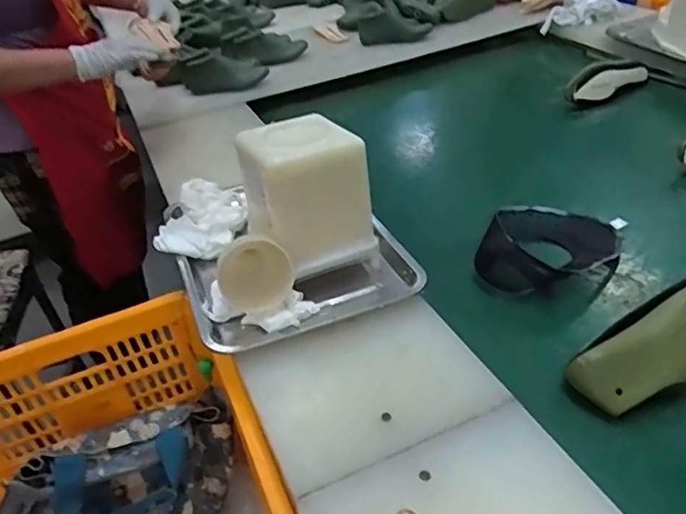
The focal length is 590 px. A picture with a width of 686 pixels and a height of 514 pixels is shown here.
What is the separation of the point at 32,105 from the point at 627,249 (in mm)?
1021

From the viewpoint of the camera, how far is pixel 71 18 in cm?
114.9

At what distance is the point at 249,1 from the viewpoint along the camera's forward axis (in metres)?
2.110

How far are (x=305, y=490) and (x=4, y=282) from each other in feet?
3.561

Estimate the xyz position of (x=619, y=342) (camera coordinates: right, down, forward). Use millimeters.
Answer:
(303, 94, 646)

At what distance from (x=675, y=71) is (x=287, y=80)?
895 mm

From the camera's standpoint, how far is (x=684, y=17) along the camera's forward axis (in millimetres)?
1248

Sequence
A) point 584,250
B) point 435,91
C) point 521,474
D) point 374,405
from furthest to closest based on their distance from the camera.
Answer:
point 435,91 > point 584,250 > point 374,405 > point 521,474

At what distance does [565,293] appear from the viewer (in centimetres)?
77.3

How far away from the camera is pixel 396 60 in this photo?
1.587 metres

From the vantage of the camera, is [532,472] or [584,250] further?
[584,250]

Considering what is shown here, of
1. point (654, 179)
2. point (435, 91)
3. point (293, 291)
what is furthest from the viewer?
point (435, 91)

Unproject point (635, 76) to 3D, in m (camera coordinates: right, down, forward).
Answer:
(0.645, -0.398, 1.297)

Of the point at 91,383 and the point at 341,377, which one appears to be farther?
the point at 91,383

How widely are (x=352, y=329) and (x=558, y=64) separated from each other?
120.0 centimetres

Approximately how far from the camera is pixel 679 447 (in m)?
0.606

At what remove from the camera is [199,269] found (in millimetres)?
841

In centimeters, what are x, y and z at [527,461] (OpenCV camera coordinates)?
(17.2, 19.1, 54.8)

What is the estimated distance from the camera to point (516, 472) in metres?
0.541

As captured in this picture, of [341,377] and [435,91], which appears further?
[435,91]

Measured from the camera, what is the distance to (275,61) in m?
1.489

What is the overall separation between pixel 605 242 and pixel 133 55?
0.871 m

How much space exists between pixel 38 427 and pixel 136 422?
158 millimetres
